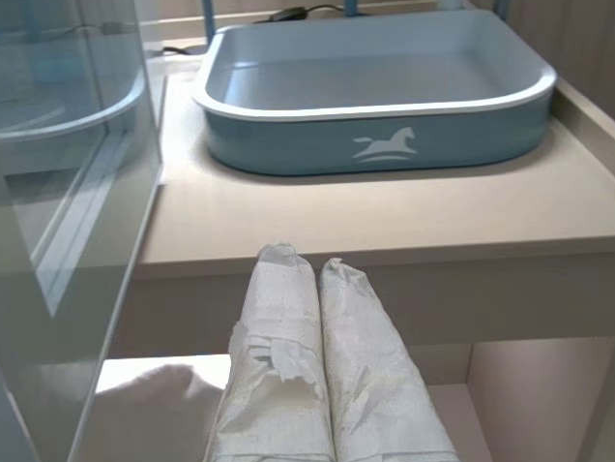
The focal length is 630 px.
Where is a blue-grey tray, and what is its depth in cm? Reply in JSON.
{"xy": [380, 128], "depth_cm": 54.5}
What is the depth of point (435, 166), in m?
0.56
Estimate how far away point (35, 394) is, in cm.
26.3
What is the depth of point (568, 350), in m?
0.63
